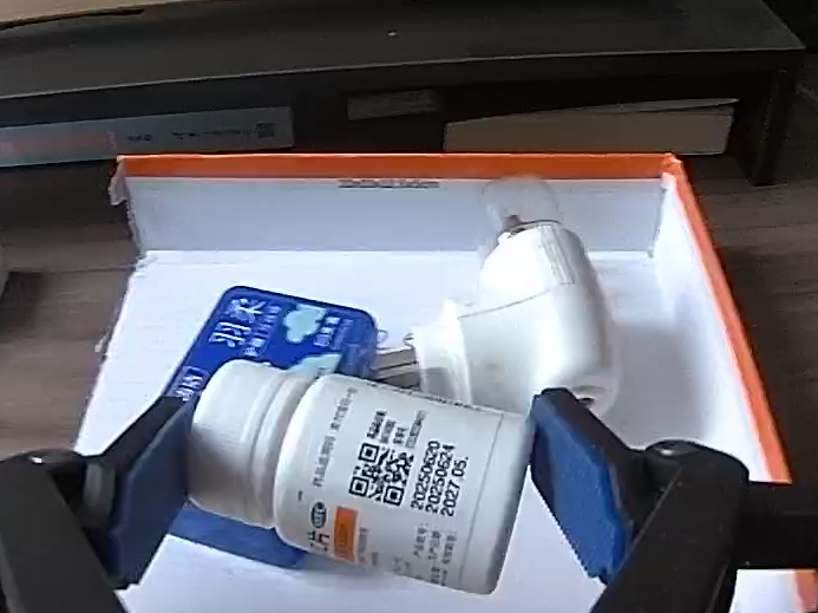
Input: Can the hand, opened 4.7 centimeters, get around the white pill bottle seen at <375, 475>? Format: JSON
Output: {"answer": true}
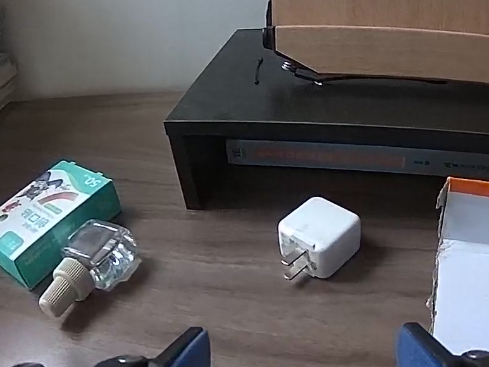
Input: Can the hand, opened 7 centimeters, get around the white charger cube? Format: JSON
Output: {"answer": true}
